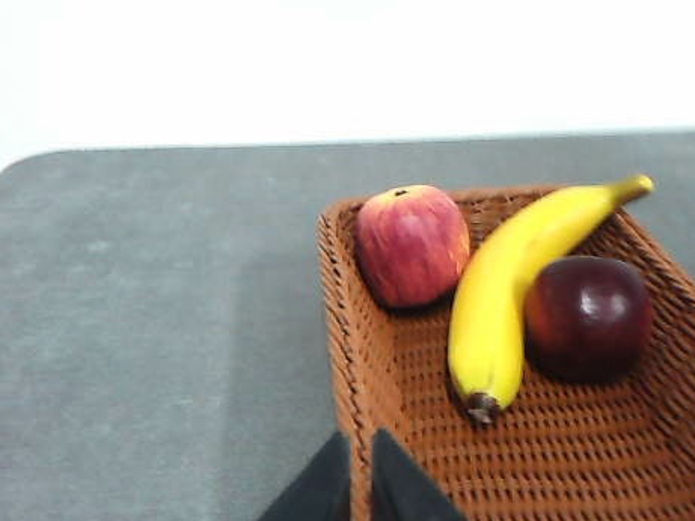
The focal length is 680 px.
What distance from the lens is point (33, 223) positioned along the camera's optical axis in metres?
0.58

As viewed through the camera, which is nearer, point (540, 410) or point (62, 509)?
point (62, 509)

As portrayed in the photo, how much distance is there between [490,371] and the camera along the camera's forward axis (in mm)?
329

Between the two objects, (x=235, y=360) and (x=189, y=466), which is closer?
(x=189, y=466)

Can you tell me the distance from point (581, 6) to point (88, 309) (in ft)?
1.78

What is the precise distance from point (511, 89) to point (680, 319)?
0.43 meters

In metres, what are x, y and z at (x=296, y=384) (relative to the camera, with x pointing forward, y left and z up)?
(0.390, 0.029, -0.071)

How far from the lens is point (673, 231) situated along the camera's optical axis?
1.807ft

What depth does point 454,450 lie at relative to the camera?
0.33 m

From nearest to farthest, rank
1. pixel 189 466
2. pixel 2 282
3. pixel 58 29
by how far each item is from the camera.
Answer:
1. pixel 189 466
2. pixel 2 282
3. pixel 58 29

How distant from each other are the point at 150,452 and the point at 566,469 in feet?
0.67

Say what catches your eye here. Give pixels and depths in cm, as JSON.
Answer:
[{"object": "red apple", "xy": [412, 241], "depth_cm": 39.6}, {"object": "dark purple-brown fruit", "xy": [587, 316], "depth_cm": 34.2}, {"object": "yellow banana", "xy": [508, 294], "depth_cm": 37.8}, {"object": "brown wicker basket", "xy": [621, 482], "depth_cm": 31.1}]

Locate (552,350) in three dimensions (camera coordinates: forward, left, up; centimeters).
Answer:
(35.7, -10.8, -4.7)

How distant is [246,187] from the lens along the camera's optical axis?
63.9cm

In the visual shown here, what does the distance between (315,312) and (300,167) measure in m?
0.26

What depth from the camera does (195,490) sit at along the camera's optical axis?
324 millimetres

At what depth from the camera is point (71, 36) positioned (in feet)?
2.19

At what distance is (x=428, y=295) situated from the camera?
16.14 inches
